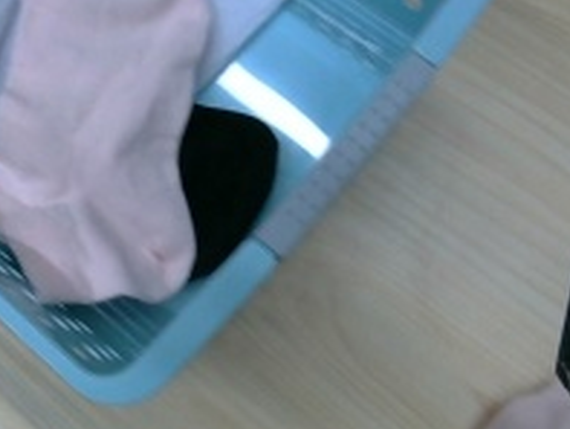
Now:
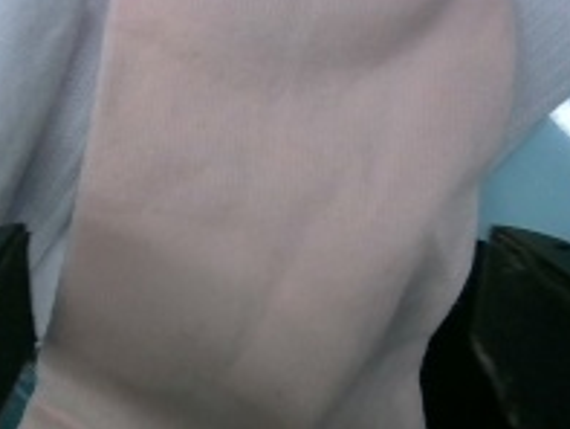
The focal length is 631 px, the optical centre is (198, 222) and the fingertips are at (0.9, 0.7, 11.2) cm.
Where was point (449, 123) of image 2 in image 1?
[176, 42]
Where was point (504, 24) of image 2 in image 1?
[203, 9]
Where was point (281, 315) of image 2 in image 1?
[98, 112]
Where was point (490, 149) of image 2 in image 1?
[194, 54]
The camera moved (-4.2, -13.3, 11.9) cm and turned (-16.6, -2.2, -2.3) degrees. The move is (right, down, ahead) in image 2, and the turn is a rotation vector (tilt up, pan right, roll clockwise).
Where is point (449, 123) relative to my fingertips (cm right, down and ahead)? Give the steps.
Match in image 1: (176, 42)
Lens distortion: small
Corrected for the turn = (176, 42) rotated by (16.6, 2.2, 2.3) degrees = (211, -181)
Disparity in y = -181 - 123 = -304 px
Pixels from centre = -181 - 222 = -403 px
Depth = (focal length * move down - pixels from centre * move ahead) / disparity = (631 * (-13.3) - (-403) * 11.9) / (-304) = (-8392.3 - (-4795.7)) / (-304) = -3596.6 / (-304) = 11.8 cm
Right of the camera = (x - centre x) * depth / focal length = (449 - 198) * 11.8 / 631 = 4.7 cm
Down from the camera = (y - centre y) * depth / focal length = (123 - 222) * 11.8 / 631 = -1.9 cm
Offset = (right, down, depth) - fingertips = (4.7, -1.9, 11.8) - (0.9, 0.7, 11.2) = (3.8, -2.6, 0.6) cm
Between the fingers? no
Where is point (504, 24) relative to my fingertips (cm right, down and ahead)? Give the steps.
Match in image 1: (203, 9)
Lens distortion: small
Corrected for the turn = (203, 9) rotated by (16.6, 2.2, 2.3) degrees = (244, -223)
Disparity in x = 244 - 504 = -260 px
Pixels from centre = 244 - 198 = 46 px
Depth = (focal length * move right - pixels from centre * move ahead) / disparity = (631 * (-4.2) - 46 * 11.9) / (-260) = (-2650.2 - 547.4) / (-260) = -3197.6 / (-260) = 12.3 cm
Right of the camera = (x - centre x) * depth / focal length = (504 - 198) * 12.3 / 631 = 6.0 cm
Down from the camera = (y - centre y) * depth / focal length = (24 - 222) * 12.3 / 631 = -3.9 cm
Offset = (right, down, depth) - fingertips = (6.0, -3.9, 12.3) - (0.9, 0.7, 11.2) = (5.1, -4.6, 1.1) cm
Between the fingers? no
